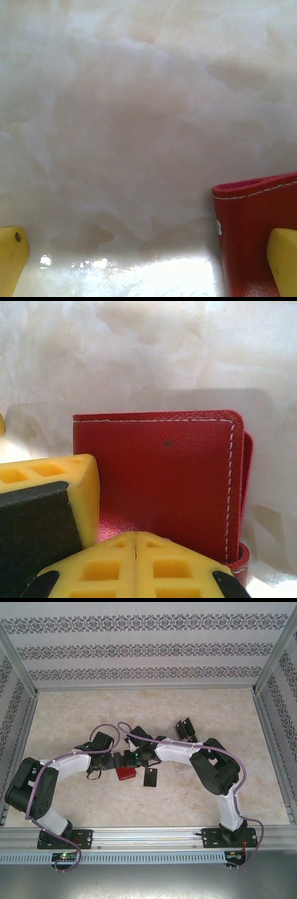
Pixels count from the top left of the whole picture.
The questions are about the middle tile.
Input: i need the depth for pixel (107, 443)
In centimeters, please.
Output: 9.9 cm
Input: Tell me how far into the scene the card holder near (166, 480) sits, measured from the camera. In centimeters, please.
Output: 8.9 cm
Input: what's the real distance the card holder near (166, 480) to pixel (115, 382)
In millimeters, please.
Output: 52 mm
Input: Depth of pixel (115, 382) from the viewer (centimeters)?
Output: 11.0 cm
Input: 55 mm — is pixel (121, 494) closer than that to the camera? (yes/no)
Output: no
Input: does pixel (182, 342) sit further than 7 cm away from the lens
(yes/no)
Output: yes
